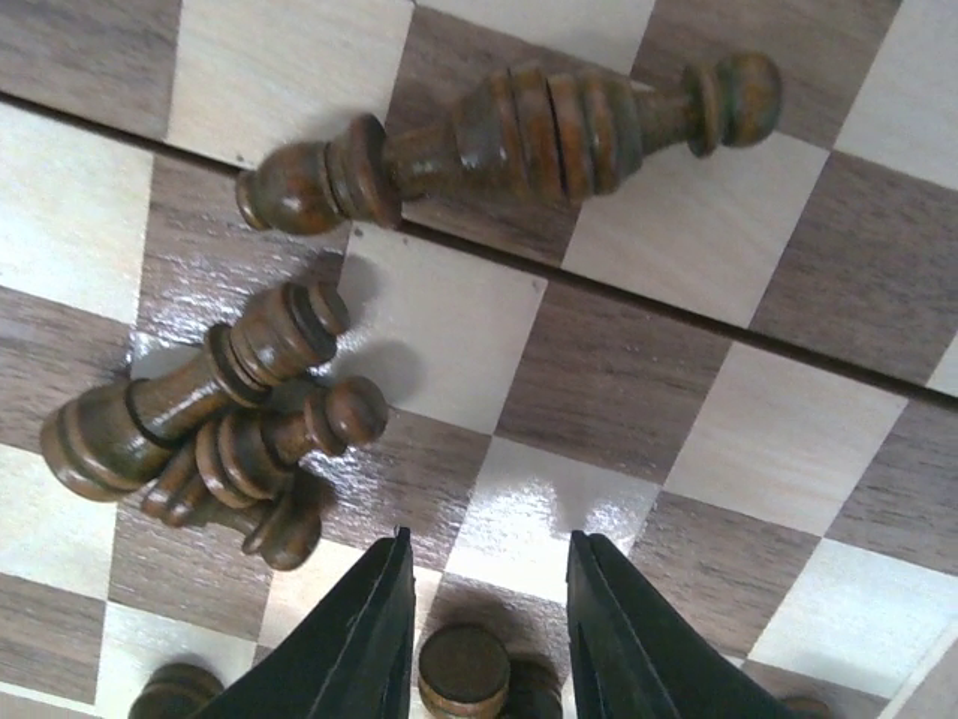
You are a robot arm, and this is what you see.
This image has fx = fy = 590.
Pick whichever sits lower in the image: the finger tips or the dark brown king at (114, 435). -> The finger tips are lower in the image.
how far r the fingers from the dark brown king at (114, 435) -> That's about 0.06 metres.
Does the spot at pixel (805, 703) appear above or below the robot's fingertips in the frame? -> The spot at pixel (805, 703) appears below the robot's fingertips in the frame.
